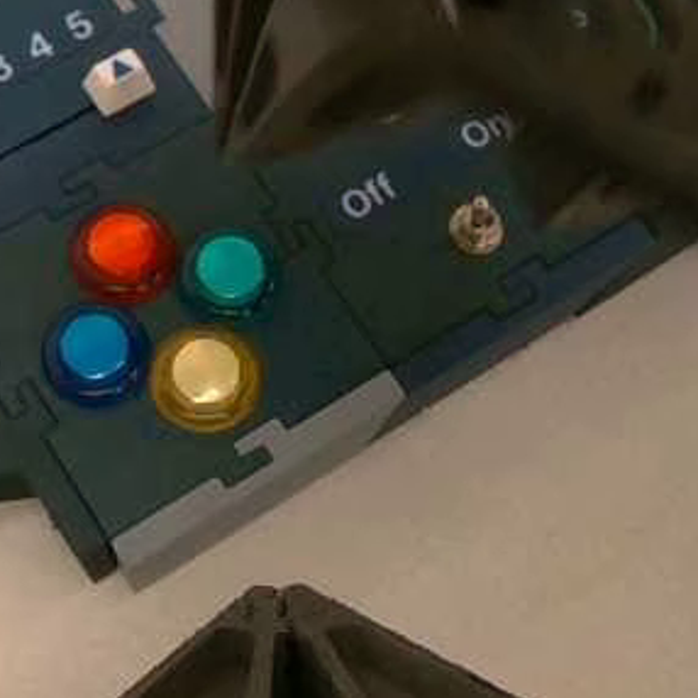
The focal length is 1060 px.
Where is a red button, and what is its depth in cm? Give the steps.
Pixel: (125, 255)
Edges: (71, 255), (176, 255)
Size in the image = 176 - 71 = 105 px
True size ≈ 3.2 cm
Depth = focal length × true size / size in the image = 1060 × 3.2 / 105 = 32.3 cm
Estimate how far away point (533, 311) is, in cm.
33.6
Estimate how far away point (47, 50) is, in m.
0.346
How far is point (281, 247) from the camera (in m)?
0.335
